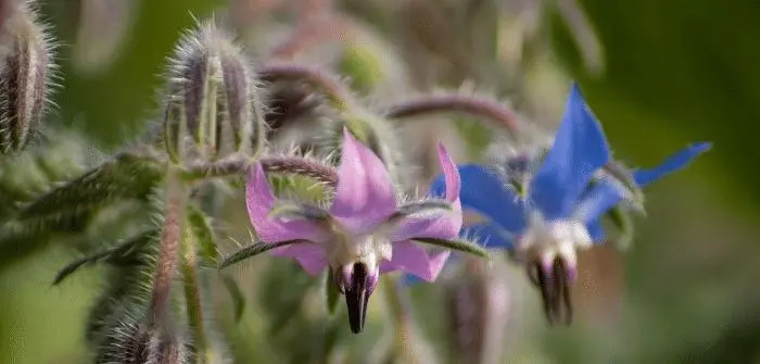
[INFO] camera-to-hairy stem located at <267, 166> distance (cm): 18.6
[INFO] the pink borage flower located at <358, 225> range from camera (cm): 18.8
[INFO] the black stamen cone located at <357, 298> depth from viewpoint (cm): 18.6
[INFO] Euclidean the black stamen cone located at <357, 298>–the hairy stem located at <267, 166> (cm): 1.6
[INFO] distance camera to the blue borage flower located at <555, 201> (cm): 21.1
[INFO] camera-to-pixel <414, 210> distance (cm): 18.6
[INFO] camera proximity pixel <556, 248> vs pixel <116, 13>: pixel <556, 248>
